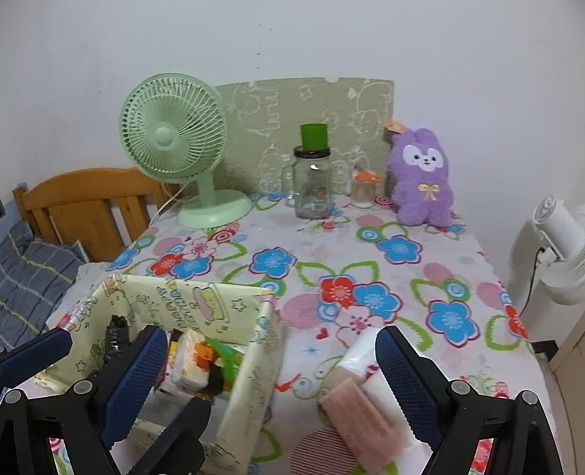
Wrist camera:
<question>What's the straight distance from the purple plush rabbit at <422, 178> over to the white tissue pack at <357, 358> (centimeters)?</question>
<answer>39.3 cm</answer>
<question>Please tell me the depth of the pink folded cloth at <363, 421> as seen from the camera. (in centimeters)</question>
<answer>19.9 cm</answer>
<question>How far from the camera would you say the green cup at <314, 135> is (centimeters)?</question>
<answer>49.4 cm</answer>
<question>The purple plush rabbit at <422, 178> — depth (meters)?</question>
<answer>0.508 m</answer>
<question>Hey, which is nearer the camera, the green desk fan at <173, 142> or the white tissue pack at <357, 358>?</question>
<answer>the white tissue pack</answer>
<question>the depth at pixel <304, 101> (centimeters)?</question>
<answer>58.4 cm</answer>
